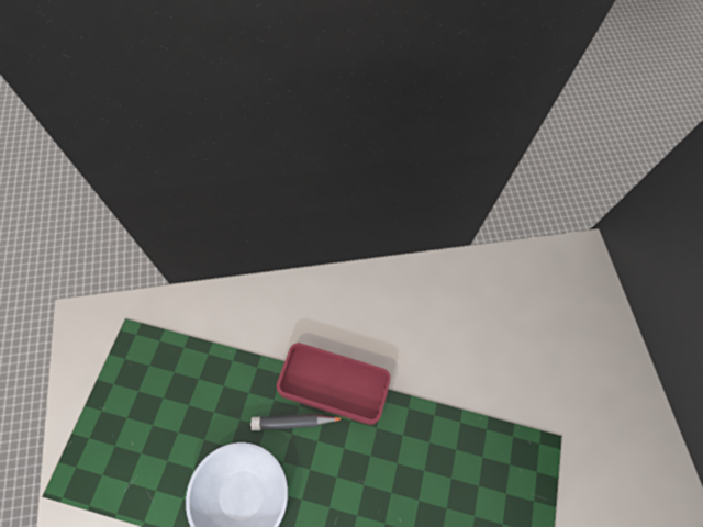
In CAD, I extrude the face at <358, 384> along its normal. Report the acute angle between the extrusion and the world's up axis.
0°
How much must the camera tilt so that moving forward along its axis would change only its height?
24°
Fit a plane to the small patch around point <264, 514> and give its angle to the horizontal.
37°
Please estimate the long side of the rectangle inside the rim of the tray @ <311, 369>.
141 mm
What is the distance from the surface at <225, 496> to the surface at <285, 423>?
118 mm
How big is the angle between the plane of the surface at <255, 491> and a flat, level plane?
0°
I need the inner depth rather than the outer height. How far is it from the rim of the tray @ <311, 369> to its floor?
20 mm
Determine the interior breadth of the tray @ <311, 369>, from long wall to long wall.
68 mm
